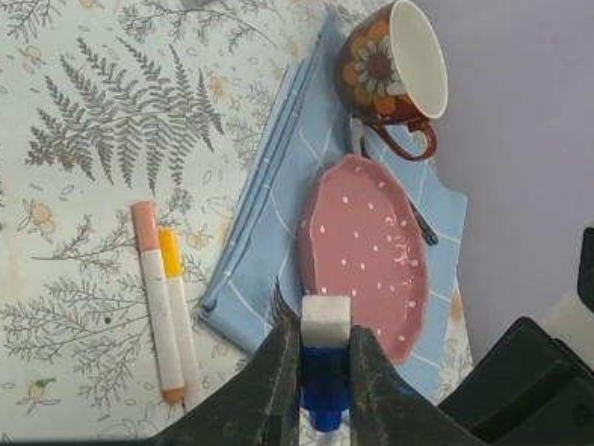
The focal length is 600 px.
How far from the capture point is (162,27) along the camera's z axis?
0.42m

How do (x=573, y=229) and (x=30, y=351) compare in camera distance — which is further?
(x=573, y=229)

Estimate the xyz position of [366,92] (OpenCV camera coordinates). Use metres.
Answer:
(0.063, -0.116, 0.540)

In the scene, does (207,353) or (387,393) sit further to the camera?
(207,353)

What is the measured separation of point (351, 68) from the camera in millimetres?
544

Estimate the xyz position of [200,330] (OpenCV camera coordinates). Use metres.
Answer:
(-0.064, 0.072, 0.395)

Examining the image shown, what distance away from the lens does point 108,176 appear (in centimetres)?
36.4

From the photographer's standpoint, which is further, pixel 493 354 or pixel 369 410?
pixel 493 354

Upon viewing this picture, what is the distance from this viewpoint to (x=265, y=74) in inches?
19.70

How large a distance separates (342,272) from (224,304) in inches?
5.77

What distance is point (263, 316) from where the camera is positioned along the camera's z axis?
436mm

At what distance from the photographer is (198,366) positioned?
37.7cm

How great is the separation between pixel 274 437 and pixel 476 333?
28.71 inches

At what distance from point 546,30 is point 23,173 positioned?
2.014 ft

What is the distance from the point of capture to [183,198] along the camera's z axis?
40.7 centimetres

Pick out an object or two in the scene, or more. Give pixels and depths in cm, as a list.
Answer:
- blue pen cap (325, 380): 14.2 cm

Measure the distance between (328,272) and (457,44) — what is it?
41.9 cm

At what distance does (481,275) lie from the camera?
2.479 feet
